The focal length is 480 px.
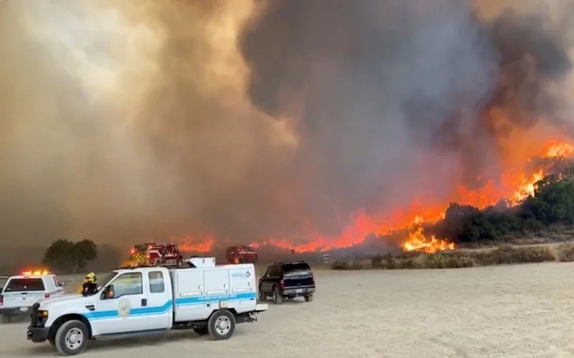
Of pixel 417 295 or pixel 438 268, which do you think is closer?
pixel 417 295

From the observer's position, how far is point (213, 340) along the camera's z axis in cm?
1285

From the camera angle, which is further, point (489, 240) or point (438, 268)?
point (489, 240)

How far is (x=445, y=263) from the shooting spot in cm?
3862

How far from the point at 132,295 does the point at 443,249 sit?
135 ft

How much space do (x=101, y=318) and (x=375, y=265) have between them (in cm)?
3816

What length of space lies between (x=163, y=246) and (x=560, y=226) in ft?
125

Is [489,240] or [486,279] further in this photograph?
[489,240]

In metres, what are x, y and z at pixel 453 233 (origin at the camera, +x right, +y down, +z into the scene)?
(17.41, 5.75, 50.59)

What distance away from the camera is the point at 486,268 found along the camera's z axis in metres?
32.5

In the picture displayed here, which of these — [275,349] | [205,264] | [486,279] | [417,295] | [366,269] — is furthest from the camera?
[366,269]

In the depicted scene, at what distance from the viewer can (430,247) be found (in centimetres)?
5025

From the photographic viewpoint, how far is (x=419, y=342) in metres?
11.0

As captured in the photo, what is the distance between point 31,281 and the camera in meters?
20.2

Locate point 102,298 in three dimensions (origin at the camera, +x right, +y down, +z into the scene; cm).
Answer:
(-455, 297, 1193)

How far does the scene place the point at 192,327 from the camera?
1280 cm

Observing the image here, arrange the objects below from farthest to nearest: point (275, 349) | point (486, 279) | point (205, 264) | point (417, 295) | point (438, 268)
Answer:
point (438, 268), point (486, 279), point (417, 295), point (205, 264), point (275, 349)

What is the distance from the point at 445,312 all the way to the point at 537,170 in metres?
43.2

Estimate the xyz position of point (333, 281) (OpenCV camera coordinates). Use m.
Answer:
(3.24, 7.04, 33.25)

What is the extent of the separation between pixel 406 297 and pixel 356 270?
2647cm

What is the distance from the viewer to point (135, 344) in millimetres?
13055

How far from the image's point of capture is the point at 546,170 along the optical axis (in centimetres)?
5134

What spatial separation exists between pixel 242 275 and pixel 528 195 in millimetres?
46535
